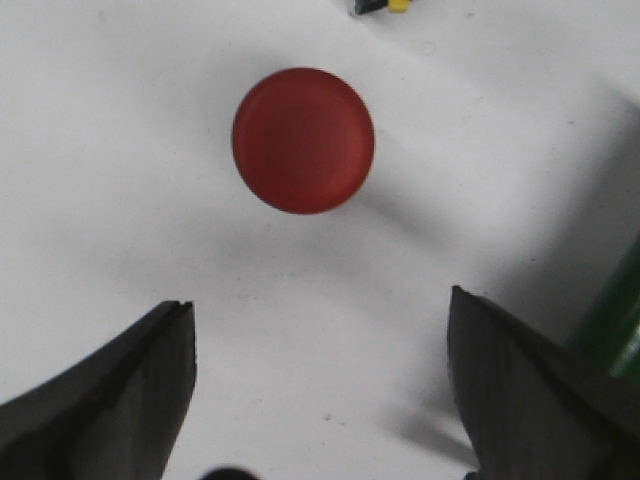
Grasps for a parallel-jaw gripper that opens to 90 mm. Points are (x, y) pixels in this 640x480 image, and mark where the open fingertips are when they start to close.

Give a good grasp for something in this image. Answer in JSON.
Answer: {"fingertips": [[210, 162], [394, 108]]}

